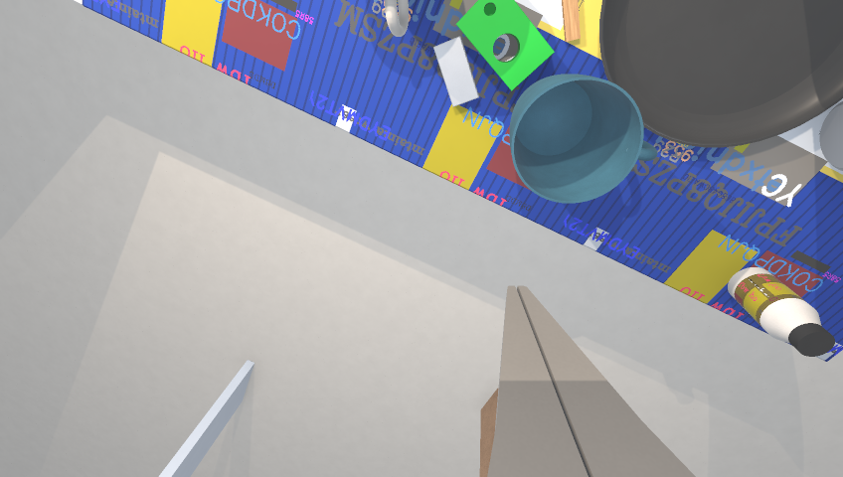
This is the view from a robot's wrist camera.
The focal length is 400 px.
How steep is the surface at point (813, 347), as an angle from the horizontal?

About 0°

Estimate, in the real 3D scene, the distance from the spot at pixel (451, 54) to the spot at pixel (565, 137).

About 15 cm

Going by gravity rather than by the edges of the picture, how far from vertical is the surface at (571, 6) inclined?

About 90°

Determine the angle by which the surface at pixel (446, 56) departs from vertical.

About 90°

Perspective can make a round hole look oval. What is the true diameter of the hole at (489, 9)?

About 1 cm

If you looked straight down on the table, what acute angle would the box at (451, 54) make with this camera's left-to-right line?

About 69°

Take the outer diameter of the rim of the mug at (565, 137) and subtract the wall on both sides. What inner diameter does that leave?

About 9 cm

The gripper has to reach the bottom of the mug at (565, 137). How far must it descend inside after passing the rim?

About 13 cm

